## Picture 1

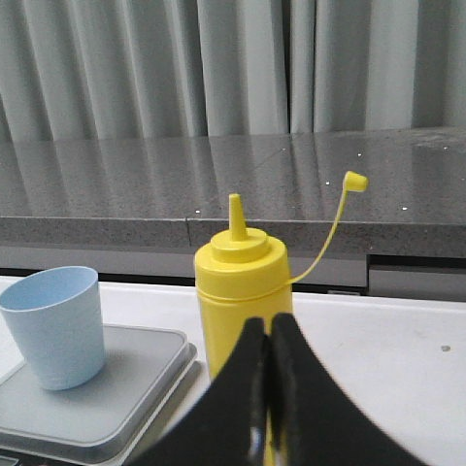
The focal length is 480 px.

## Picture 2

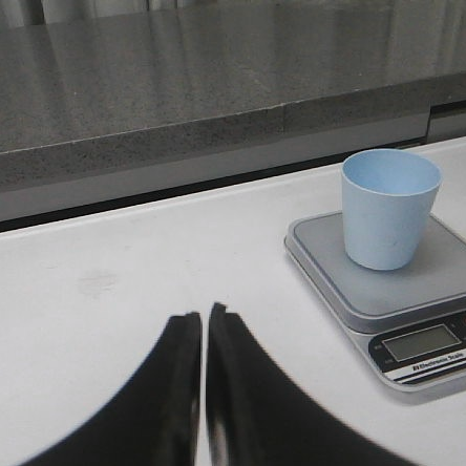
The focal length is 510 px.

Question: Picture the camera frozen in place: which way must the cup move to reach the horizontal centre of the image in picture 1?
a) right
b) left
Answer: a

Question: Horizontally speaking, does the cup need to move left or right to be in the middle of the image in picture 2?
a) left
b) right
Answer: a

